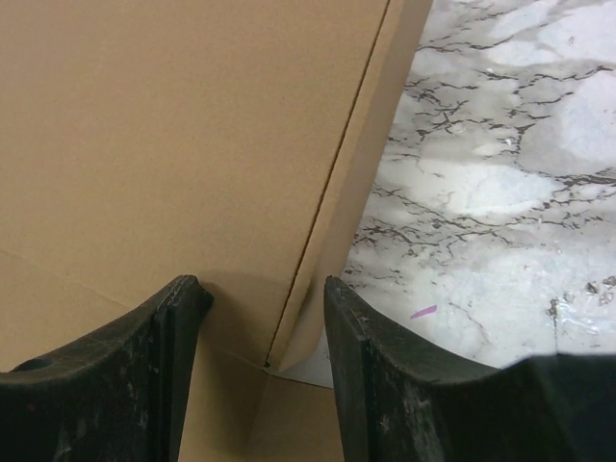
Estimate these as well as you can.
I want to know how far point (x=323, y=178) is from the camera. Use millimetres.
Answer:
143 mm.
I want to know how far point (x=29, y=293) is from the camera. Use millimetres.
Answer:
169 mm.
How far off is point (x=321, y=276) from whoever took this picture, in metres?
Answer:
0.156 m.
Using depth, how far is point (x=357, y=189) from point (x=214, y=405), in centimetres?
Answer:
9.7 cm.
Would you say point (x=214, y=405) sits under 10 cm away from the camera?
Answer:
No.
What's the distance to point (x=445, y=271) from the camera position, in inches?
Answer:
7.5 in.
